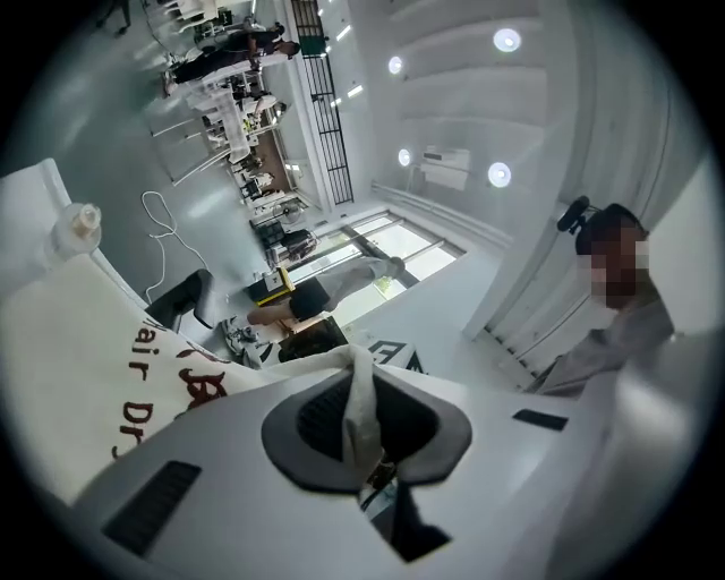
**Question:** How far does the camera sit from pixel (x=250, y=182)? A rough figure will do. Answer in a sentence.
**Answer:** Looking through the camera, pixel (x=250, y=182) is about 499 cm away.

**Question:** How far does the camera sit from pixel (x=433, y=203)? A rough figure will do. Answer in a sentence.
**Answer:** Looking through the camera, pixel (x=433, y=203) is about 423 cm away.

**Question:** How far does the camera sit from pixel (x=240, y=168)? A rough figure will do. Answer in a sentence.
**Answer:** Looking through the camera, pixel (x=240, y=168) is about 414 cm away.

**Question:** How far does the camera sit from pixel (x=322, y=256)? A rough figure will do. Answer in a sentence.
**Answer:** Looking through the camera, pixel (x=322, y=256) is about 440 cm away.

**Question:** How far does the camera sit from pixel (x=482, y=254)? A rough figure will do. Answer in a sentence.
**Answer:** Looking through the camera, pixel (x=482, y=254) is about 330 cm away.

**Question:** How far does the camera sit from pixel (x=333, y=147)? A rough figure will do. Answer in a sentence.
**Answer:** Looking through the camera, pixel (x=333, y=147) is about 453 cm away.

